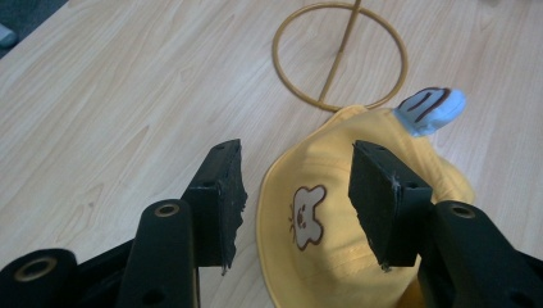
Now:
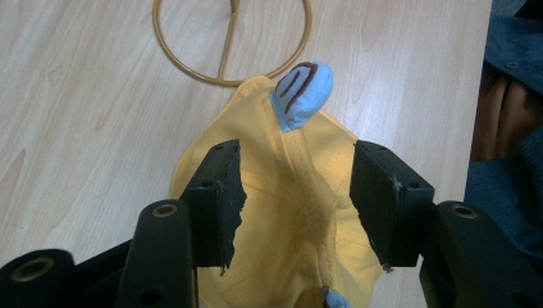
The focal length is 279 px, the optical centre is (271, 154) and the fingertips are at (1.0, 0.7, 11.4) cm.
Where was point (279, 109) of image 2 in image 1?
[406, 120]
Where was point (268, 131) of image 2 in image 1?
[396, 135]
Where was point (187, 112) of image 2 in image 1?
[287, 123]
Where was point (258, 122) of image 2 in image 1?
[385, 127]
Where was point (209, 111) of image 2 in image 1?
[307, 126]
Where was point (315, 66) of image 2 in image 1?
[447, 89]
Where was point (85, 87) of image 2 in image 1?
[207, 87]
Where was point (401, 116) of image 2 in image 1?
[484, 168]
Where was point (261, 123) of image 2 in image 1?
[389, 129]
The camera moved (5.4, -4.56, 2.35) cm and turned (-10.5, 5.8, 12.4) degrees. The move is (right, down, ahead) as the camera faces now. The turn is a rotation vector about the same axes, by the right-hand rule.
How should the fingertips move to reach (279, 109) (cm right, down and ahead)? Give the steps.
Same point in image 1: (406, 120)
Lens distortion: small
With the camera's turn undone = (406, 120) rotated by (10.5, -5.8, -12.4) degrees = (363, 43)
Shift in x = 363 − 279 = 84 px
Pixels from centre = 363 − 271 = 92 px
Depth = (focal length × move right − pixels from centre × move ahead) / shift = (279 × 5.4 − 92 × 2.35) / 84 = (1506.6 − 216.2) / 84 = 1290.4 / 84 = 15.4 cm
Right of the camera = (x − centre x) × depth / focal length = (279 − 271) × 15.4 / 279 = 0.4 cm
Down from the camera = (y − centre y) × depth / focal length = (109 − 154) × 15.4 / 279 = -2.5 cm
From the fingertips = (right, down, depth) − fingertips = (0.4, -2.5, 15.4) − (1.0, 0.7, 11.4) = (-0.6, -3.2, 4.0) cm
Would the fingertips close on that exact spot? no
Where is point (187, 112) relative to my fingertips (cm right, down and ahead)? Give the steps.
Same point in image 1: (287, 123)
Lens distortion: small
With the camera's turn undone = (287, 123) rotated by (10.5, -5.8, -12.4) degrees = (246, 70)
Shift in x = 246 − 187 = 59 px
Pixels from centre = 246 − 271 = -25 px
Depth = (focal length × move right − pixels from centre × move ahead) / shift = (279 × 5.4 − (-25) × 2.35) / 59 = (1506.6 − (-58.75)) / 59 = 1565.35 / 59 = 26.5 cm
Right of the camera = (x − centre x) × depth / focal length = (187 − 271) × 26.5 / 279 = -8.0 cm
Down from the camera = (y − centre y) × depth / focal length = (112 − 154) × 26.5 / 279 = -4.0 cm
From the fingertips = (right, down, depth) − fingertips = (-8.0, -4.0, 26.5) − (1.0, 0.7, 11.4) = (-9.0, -4.7, 15.1) cm
Would the fingertips close on that exact spot? no
